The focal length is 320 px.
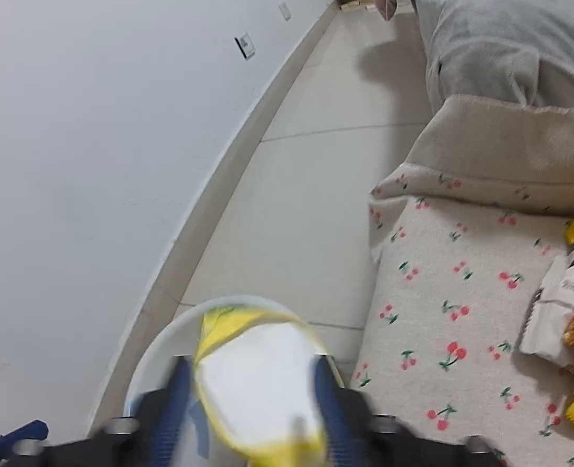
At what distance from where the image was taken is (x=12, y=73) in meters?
0.370

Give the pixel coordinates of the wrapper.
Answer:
[262,401]

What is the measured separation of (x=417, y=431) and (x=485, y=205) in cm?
16.2

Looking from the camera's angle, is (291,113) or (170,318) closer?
(170,318)

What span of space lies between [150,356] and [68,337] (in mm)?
360

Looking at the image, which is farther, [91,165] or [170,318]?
[170,318]

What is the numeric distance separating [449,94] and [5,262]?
611 millimetres

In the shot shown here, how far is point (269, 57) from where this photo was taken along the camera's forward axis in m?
1.132

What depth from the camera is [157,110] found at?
2.238 ft

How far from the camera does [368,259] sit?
60.4 cm

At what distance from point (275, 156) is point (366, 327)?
80.6 centimetres

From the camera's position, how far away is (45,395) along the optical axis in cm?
40.8

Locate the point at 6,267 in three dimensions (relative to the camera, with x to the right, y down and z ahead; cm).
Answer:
(-45.3, 3.6, 38.2)

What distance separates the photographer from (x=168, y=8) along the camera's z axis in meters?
0.689

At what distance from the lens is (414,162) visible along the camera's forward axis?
237 millimetres

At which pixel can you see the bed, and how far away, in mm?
[436,291], 189 mm

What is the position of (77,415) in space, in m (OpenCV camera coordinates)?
(-0.404, 0.342, 0.459)

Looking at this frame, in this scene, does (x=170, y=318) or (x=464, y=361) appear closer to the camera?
(x=464, y=361)

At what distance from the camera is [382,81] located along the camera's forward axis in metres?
1.031
